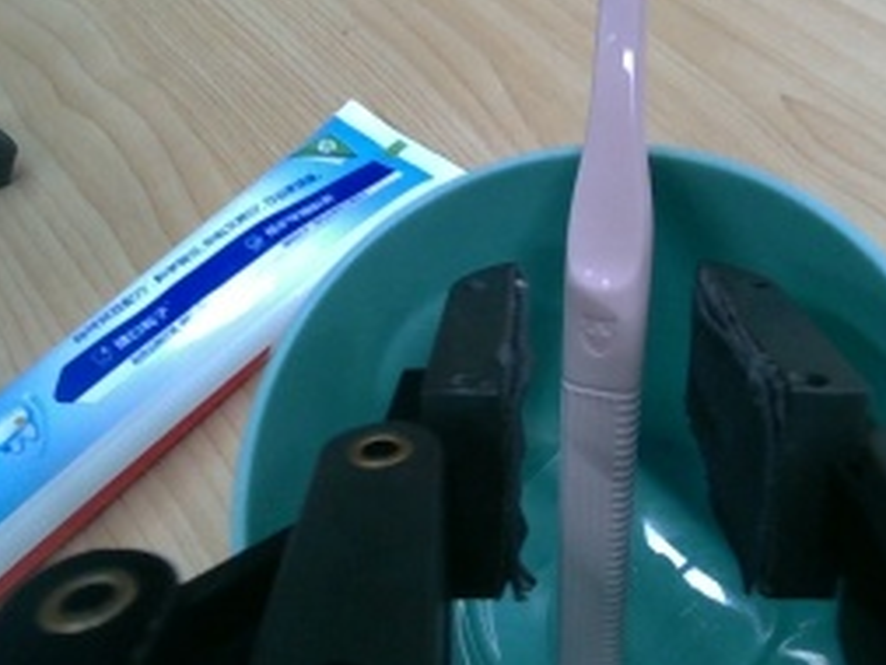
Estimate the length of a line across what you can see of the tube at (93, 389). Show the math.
Actual span ≈ 3.8 cm
Opposite edges: (56, 344), (152, 461)
Span in the image = sqrt((152 - 56)^2 + (461 - 344)^2) = 151 px
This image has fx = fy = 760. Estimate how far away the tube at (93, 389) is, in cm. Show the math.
Distance from the camera = focal length * actual span / span in the image = 760 * 3.8 / 151 = 19.1 cm
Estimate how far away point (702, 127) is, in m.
0.24
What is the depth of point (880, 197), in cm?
21.7
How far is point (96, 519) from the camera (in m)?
0.20
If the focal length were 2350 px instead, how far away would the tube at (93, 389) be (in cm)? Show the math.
Distance from the camera = focal length * actual span / span in the image = 2350 * 3.8 / 151 = 59.1 cm
